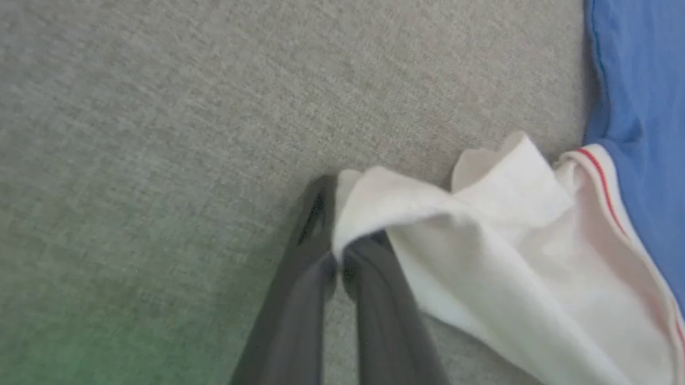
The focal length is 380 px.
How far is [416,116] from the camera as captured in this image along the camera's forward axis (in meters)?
0.11

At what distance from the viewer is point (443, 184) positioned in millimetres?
116

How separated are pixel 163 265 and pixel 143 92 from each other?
1.50 inches

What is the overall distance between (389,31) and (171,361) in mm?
103

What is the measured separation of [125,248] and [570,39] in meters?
0.18

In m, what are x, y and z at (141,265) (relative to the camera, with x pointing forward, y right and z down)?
(0.080, -0.043, 0.015)

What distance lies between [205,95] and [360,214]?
1.77 inches

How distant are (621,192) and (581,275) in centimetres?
3.6

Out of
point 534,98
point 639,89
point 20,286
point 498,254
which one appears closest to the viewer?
point 20,286

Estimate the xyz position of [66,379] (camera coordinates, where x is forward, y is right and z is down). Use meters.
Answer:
(0.074, -0.055, 0.038)

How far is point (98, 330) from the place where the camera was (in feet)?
0.25

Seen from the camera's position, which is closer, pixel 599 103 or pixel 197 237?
pixel 197 237

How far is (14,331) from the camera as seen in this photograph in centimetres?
7.0

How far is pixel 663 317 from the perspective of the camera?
0.13 meters

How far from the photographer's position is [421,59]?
0.12 metres

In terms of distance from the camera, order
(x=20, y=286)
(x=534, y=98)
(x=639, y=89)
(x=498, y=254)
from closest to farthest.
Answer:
(x=20, y=286)
(x=498, y=254)
(x=534, y=98)
(x=639, y=89)

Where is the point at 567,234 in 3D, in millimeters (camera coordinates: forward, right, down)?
(126, 73, 13)

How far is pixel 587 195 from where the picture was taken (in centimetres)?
13.0

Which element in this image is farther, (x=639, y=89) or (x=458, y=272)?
(x=639, y=89)

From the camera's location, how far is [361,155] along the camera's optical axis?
103mm

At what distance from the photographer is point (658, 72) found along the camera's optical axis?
0.585 feet

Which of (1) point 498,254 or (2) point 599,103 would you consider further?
(2) point 599,103
